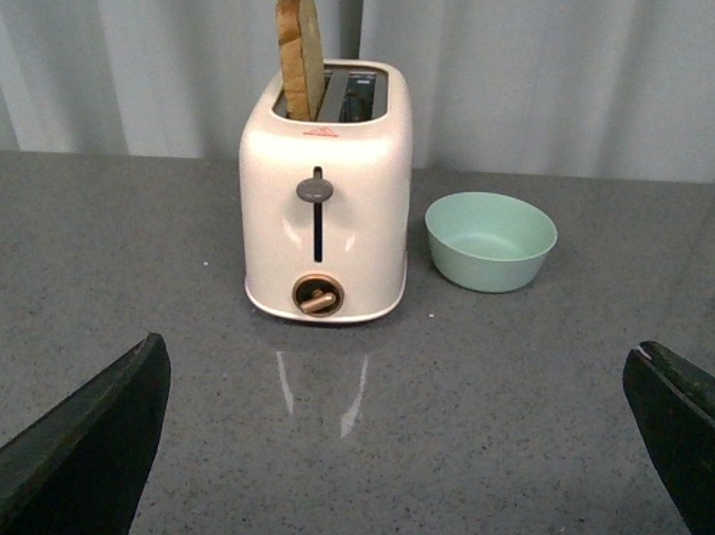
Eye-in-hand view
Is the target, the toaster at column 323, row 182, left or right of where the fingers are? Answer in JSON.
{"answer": "left"}

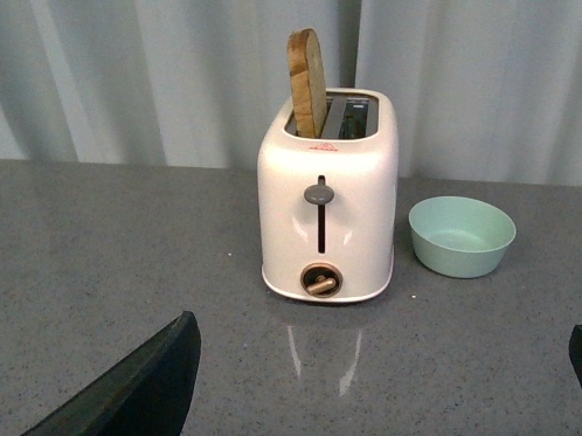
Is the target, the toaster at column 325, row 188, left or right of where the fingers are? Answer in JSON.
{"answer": "left"}

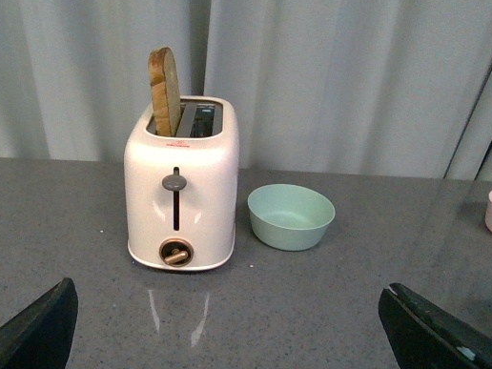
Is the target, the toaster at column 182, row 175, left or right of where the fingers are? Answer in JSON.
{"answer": "left"}

